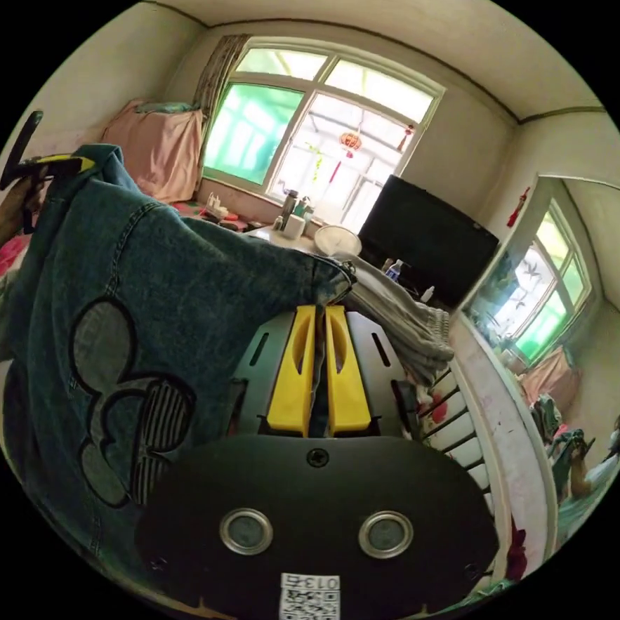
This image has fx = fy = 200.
Question: Give the depth of the spot at (354, 159) relative to the camera.
Answer: 162 centimeters.

Question: How much is the distance from the spot at (470, 273) to the spot at (277, 133)?
Answer: 215 centimeters.

Question: depth of the spot at (265, 186)
Answer: 168 centimeters.

